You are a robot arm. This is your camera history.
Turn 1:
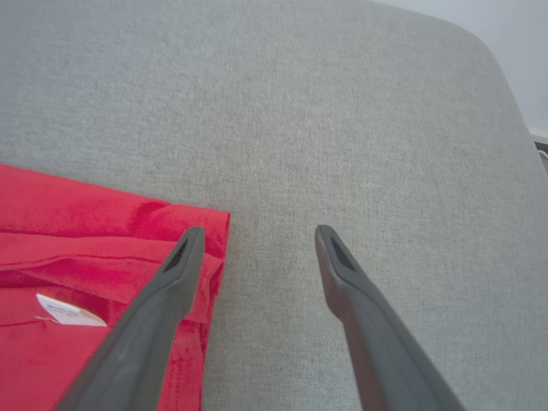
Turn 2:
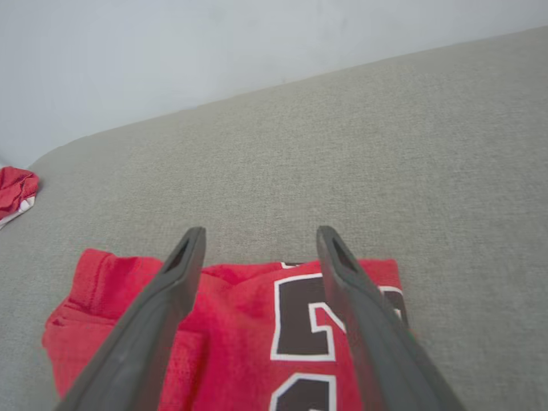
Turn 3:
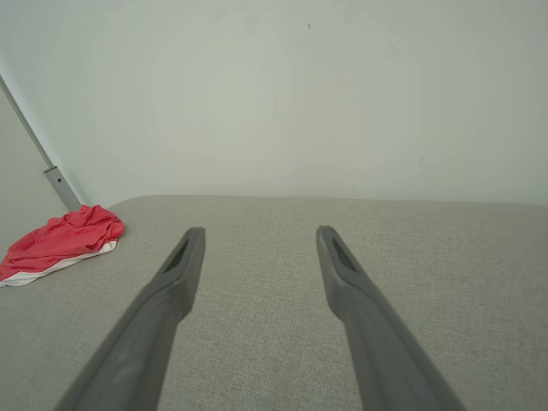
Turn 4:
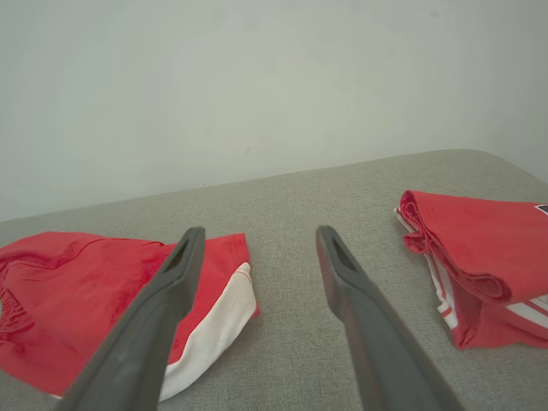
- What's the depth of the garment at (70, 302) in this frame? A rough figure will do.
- 9 inches.
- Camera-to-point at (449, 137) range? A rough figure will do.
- 23 inches.
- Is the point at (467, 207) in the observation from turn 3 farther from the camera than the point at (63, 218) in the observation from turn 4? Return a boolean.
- False
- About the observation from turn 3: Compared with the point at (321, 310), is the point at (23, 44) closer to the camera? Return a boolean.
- False
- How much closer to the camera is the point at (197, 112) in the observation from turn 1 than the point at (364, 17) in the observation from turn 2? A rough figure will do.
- 8 inches.
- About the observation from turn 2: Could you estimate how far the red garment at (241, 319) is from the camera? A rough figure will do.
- 6 inches.
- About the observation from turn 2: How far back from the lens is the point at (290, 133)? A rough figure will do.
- 11 inches.
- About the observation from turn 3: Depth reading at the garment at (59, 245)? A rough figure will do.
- 17 inches.
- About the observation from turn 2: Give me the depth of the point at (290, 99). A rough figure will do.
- 13 inches.
